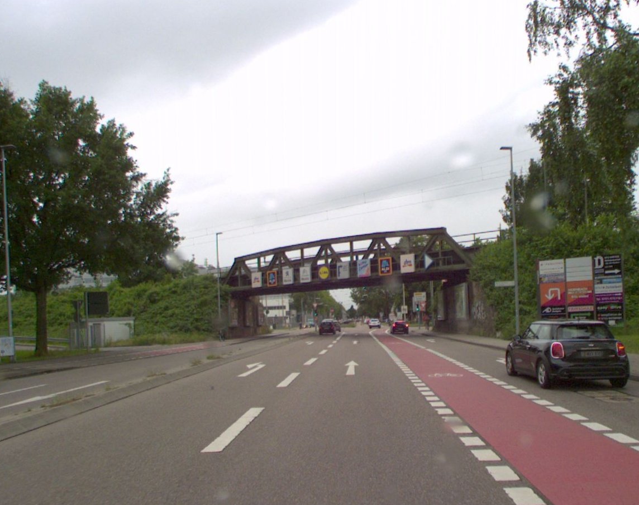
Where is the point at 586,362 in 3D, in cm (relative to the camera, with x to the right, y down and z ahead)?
(474, 192, 919)

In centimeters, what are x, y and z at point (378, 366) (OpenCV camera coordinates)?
(191, 357, 1679)

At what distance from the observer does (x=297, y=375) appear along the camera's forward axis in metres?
14.6

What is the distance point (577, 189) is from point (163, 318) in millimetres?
45137

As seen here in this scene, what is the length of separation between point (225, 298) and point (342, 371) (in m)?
40.7

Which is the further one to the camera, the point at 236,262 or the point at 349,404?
the point at 236,262

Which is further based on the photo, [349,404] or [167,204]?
[167,204]

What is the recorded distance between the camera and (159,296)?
59551 mm

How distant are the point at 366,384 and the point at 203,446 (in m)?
6.29

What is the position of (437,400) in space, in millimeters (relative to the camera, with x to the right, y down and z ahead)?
(2140, 2648, 9479)

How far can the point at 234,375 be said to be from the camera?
1519 cm

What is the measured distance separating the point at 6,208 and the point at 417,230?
2863 cm

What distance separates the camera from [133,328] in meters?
50.9

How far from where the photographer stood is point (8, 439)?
7.15 m

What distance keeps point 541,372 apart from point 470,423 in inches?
161

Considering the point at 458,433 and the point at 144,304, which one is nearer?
the point at 458,433

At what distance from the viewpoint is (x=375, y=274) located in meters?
46.8

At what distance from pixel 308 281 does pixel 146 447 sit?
1753 inches

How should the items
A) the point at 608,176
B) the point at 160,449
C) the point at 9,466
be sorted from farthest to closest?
1. the point at 608,176
2. the point at 160,449
3. the point at 9,466

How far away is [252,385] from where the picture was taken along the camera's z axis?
1247 cm

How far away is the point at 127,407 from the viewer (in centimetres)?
967

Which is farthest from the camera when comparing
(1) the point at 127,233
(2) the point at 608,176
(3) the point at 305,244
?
(3) the point at 305,244

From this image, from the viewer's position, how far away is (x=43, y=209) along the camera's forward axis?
30.1 metres
